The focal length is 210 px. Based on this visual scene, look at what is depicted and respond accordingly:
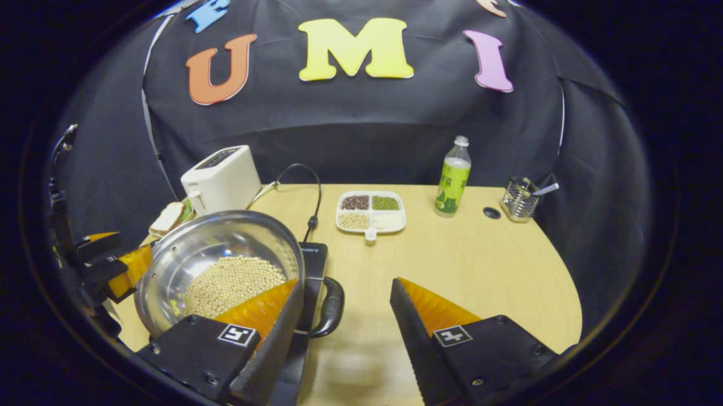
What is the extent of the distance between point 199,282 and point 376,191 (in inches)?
18.85

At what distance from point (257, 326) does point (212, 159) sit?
1.786 ft

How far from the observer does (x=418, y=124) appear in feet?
1.997

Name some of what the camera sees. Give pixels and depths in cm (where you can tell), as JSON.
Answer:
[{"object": "light wooden table", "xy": [477, 269], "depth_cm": 33.7}, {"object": "wire holder", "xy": [519, 200]}, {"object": "green bottle", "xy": [453, 178], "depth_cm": 42.1}, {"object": "flat black induction cooktop", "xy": [309, 269]}]

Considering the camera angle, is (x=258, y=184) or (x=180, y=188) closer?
(x=258, y=184)

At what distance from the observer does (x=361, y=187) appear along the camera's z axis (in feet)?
1.974

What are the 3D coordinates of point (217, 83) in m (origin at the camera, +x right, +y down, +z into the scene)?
(-0.494, -0.489, 0.451)

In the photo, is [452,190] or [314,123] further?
[314,123]

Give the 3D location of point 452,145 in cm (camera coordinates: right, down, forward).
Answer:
(33.2, -23.2, 65.0)

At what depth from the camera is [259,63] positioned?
0.440 m

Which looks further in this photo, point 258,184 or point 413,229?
point 258,184

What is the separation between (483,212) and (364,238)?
350 mm

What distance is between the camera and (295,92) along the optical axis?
20.75 inches

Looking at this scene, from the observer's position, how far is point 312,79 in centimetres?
50.8

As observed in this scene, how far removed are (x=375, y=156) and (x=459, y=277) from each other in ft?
1.647

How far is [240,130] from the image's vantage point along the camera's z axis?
22.59 inches

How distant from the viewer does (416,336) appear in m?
0.078

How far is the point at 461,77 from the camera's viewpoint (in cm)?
49.7
